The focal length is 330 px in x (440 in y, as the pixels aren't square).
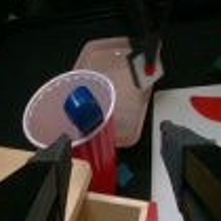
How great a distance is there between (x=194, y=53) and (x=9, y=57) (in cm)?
35.2

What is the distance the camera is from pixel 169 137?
0.453ft

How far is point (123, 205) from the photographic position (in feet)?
0.81

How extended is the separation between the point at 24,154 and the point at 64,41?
359mm

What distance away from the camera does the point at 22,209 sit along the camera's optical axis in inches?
3.41

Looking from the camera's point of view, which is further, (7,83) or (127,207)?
(7,83)

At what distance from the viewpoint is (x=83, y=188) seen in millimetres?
253

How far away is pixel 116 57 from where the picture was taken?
547 millimetres

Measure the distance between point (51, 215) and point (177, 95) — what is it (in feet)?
1.17

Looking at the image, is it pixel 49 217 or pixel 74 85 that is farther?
pixel 74 85

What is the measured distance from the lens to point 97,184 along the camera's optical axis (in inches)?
12.48

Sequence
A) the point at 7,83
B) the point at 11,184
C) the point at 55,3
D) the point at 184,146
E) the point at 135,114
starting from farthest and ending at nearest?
the point at 55,3 > the point at 7,83 > the point at 135,114 > the point at 184,146 > the point at 11,184

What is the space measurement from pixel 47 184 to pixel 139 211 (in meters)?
0.15

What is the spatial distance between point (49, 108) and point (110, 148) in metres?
0.08

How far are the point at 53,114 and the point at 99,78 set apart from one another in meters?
0.06

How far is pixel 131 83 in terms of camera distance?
0.49 m

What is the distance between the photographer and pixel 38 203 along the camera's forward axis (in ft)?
0.32

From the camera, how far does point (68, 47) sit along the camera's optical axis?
0.61 m

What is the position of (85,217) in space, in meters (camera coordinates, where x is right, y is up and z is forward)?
(-0.021, -0.065, 0.267)

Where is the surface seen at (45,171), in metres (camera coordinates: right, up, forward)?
(-0.022, -0.015, 0.108)

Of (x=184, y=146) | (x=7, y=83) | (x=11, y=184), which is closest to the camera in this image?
(x=11, y=184)

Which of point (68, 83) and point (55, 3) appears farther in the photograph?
point (55, 3)

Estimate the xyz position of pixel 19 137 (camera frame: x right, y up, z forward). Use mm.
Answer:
(-131, -29, 471)
